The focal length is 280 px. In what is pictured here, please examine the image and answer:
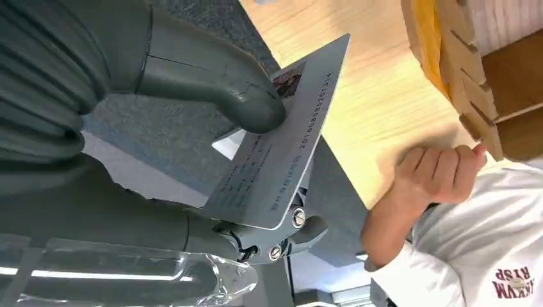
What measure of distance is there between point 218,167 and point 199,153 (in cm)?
18.6

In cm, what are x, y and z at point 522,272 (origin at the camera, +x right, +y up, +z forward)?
(58.1, -27.2, 63.6)

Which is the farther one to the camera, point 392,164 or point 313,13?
point 392,164

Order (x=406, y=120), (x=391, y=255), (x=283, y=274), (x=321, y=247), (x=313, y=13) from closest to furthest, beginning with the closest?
(x=313, y=13) → (x=406, y=120) → (x=391, y=255) → (x=283, y=274) → (x=321, y=247)

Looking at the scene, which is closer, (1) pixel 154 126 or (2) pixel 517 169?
(2) pixel 517 169

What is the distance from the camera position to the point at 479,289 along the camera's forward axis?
63.1 cm

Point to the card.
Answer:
(282,147)

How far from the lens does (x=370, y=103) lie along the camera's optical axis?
32.6 cm

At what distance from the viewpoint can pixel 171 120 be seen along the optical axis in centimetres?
143.0

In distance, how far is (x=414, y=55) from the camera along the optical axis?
0.883 feet

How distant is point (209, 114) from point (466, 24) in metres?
1.340

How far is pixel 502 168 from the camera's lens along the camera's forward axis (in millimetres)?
697

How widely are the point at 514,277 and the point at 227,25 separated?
114.1 centimetres

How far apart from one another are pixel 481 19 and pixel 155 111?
1.393 meters

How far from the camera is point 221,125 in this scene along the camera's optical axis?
58.43 inches

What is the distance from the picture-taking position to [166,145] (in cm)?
159.0

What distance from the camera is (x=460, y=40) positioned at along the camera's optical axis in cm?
15.7

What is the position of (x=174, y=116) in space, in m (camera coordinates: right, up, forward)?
(-0.494, 0.197, 1.407)
